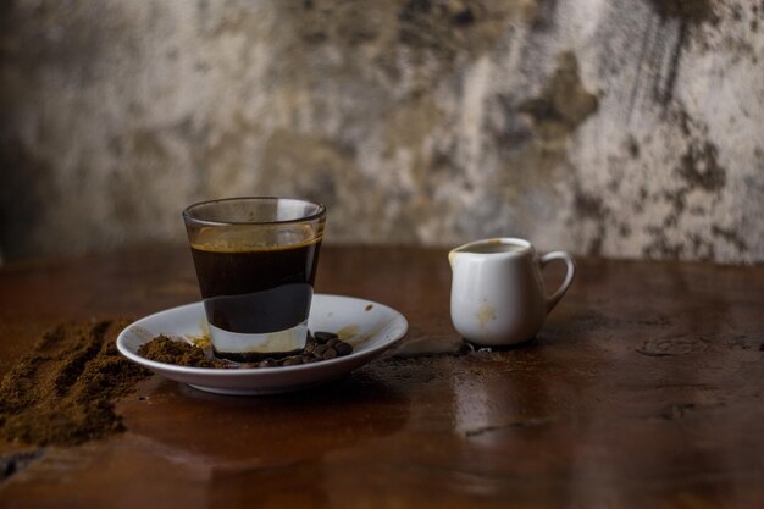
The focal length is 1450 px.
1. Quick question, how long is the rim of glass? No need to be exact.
7 cm
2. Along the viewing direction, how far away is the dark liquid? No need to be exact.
70 cm
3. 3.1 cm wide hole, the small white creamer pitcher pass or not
no
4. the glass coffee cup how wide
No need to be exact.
8 cm
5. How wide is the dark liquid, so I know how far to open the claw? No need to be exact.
5 cm
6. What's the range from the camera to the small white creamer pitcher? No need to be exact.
75 cm
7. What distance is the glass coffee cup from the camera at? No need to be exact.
70 cm
